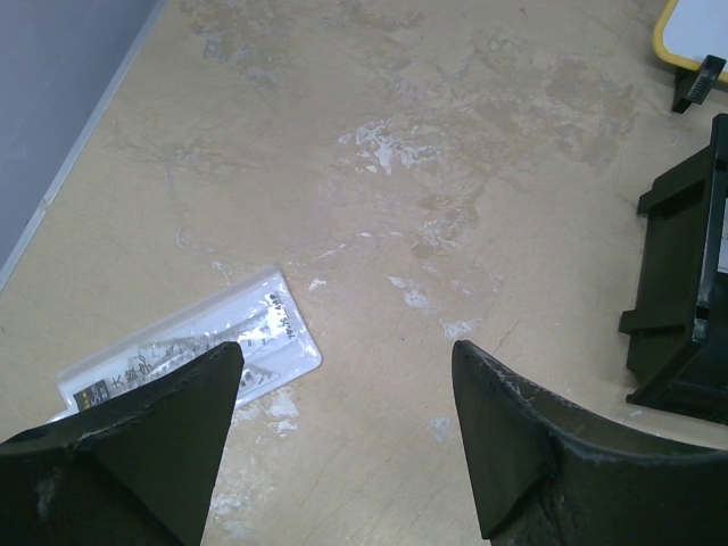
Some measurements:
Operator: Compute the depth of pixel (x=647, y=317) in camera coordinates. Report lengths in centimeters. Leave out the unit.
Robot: 28.1
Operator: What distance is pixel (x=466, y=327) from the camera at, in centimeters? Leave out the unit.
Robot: 32.0
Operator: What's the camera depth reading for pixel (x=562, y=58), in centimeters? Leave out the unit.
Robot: 35.7
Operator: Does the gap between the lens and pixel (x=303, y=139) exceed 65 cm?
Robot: no
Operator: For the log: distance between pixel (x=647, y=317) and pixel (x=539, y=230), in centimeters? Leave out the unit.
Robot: 9.4
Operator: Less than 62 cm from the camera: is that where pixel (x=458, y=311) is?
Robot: yes
